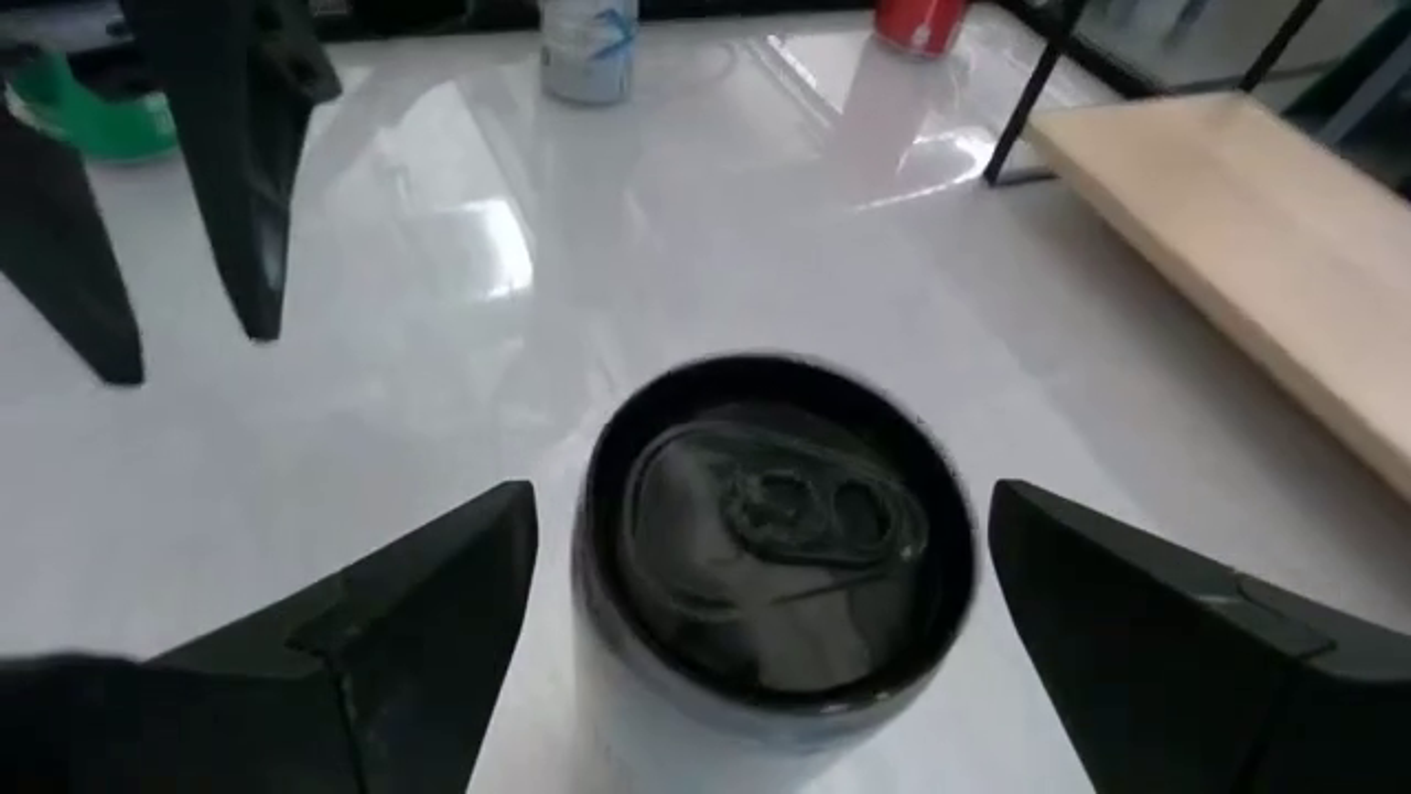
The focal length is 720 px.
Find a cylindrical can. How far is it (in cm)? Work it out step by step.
Pixel: (580, 43)
Endpoints: (541, 51), (631, 51)
Size in the image = 631 − 541 = 90 px
Physical size ≈ 5.1 cm
Distance = focal length × physical size ÷ size in the image = 720 × 5.1 ÷ 90 = 40.8 cm
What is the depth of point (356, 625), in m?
0.062
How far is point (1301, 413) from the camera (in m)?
0.352
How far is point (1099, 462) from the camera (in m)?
0.313
